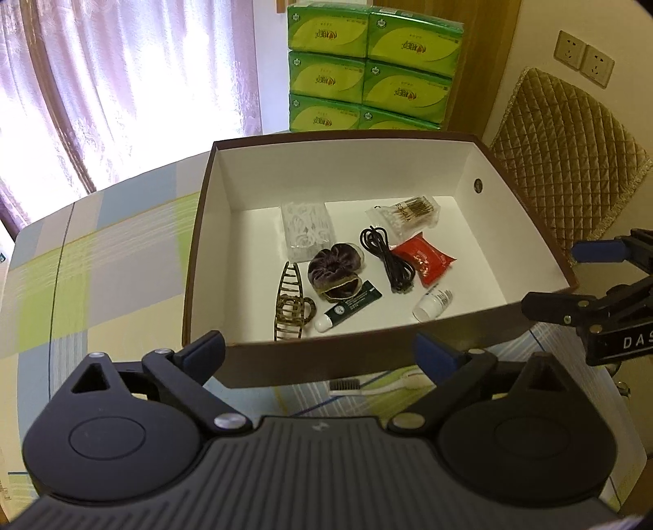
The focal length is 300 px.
Question: What's the z-distance of the spot at (433, 104) from the camera?
Answer: around 400 mm

Question: Does the toothbrush at (413, 383) fall at a range of less than 600 mm from the camera?
Answer: yes

Question: What's the depth of the spot at (149, 425) in this frame?
Answer: around 53 mm

Question: In this picture, how far from the camera is the spot at (565, 166)?
Answer: around 557 mm

Question: Which is nearer in depth, the spot at (133, 49) or the spot at (485, 146)?
Answer: the spot at (485, 146)

Question: Give me the direct distance from the toothbrush at (413, 383) to the spot at (485, 146).
Answer: around 310 mm

Question: distance from camera to the spot at (471, 259)?
Answer: around 374 mm

